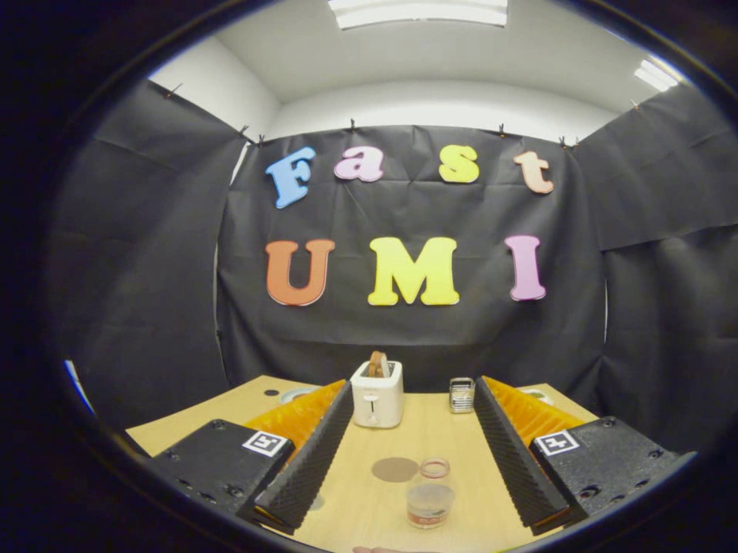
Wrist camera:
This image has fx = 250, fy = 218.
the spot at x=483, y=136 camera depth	1028 mm
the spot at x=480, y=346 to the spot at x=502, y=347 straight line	96 mm
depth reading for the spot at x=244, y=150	1200 mm
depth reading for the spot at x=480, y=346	850 mm
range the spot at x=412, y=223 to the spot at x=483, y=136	725 mm
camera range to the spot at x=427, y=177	1021 mm
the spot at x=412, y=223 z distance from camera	992 mm
